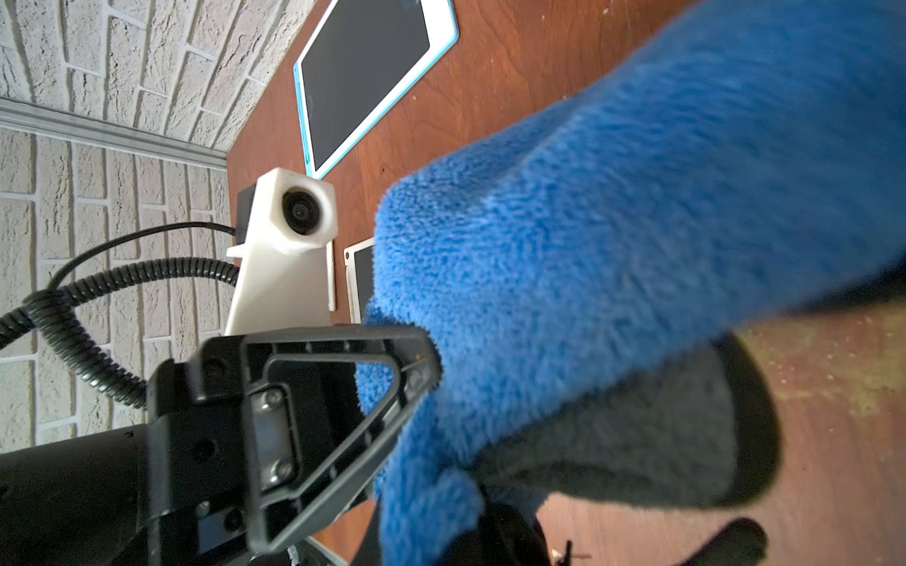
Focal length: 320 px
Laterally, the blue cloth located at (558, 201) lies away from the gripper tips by 0.021 meters to the right.
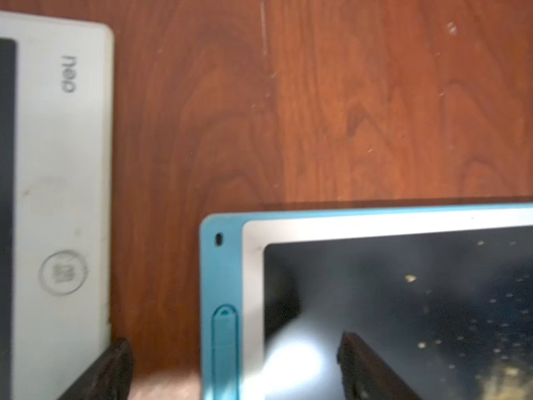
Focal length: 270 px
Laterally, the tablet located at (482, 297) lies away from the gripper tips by 0.126 meters to the right.
